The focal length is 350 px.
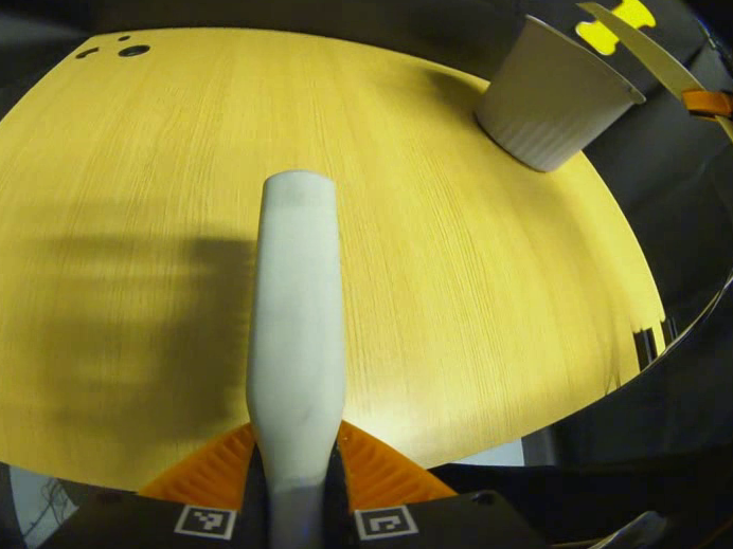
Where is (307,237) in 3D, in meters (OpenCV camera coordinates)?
(-0.024, -0.017, 0.135)

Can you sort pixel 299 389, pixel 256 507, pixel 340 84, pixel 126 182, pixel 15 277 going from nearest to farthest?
pixel 256 507, pixel 299 389, pixel 15 277, pixel 126 182, pixel 340 84

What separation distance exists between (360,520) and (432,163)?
1.290 ft

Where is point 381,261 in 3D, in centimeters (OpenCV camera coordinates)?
(1.3, -1.2, 28.3)

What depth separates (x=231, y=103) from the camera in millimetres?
326

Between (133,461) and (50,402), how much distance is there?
0.075 metres

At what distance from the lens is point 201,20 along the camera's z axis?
40.8 centimetres

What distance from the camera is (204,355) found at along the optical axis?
0.196m

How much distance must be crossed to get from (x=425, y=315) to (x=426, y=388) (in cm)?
6.7

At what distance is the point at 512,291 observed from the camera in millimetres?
324

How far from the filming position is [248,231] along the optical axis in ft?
0.829

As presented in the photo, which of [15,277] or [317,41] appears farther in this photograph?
[317,41]

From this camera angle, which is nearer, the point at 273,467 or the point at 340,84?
the point at 273,467

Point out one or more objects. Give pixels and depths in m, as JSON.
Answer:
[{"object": "round yellow wood-grain tabletop", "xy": [121, 235], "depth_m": 0.210}, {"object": "small white plastic broom", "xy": [298, 308], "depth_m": 0.119}, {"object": "white ribbed plastic garbage bin", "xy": [551, 107], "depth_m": 0.372}]

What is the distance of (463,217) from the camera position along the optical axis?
13.79 inches

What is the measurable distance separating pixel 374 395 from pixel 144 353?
161mm

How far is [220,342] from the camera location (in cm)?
20.4

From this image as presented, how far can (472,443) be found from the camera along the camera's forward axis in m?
0.234
